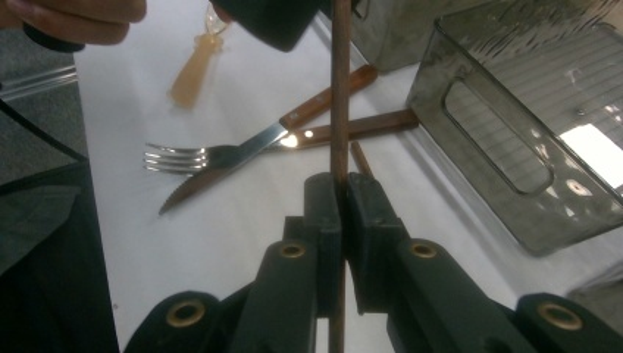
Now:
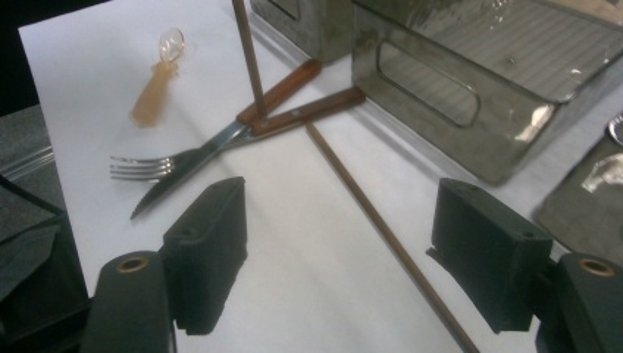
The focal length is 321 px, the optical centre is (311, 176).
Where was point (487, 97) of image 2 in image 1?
[562, 176]
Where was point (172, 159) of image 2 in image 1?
[208, 152]
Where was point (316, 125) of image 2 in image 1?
[362, 145]
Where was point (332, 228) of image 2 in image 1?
hidden
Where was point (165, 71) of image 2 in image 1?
[209, 45]
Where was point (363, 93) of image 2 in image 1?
[417, 119]
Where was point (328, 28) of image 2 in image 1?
[395, 38]
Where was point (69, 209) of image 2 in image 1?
[96, 187]
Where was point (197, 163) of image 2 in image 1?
[233, 165]
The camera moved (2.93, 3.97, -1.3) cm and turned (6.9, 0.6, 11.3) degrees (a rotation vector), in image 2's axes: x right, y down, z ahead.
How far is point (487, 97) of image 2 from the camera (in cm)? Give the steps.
Match in image 1: (562, 176)
Lens distortion: small
Without the rotation = (562, 176) rotated by (-6.9, -0.6, -11.3) degrees = (555, 166)
Disparity in y = 166 - 97 = 69 px
Pixels from centre = 166 - 176 = -10 px
Depth = (focal length * move down - pixels from centre * move ahead) / disparity = (321 * 3.97 - (-10) * (-1.3)) / 69 = (1274.37 - 13) / 69 = 1261.37 / 69 = 18.3 cm
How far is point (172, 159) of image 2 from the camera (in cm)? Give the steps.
Match in image 1: (208, 152)
Lens distortion: small
Without the rotation = (208, 152) rotated by (-6.9, -0.6, -11.3) degrees = (205, 212)
Disparity in y = 212 - 159 = 53 px
Pixels from centre = 212 - 176 = 36 px
Depth = (focal length * move down - pixels from centre * move ahead) / disparity = (321 * 3.97 - 36 * (-1.3)) / 53 = (1274.37 - (-46.8)) / 53 = 1321.17 / 53 = 24.9 cm
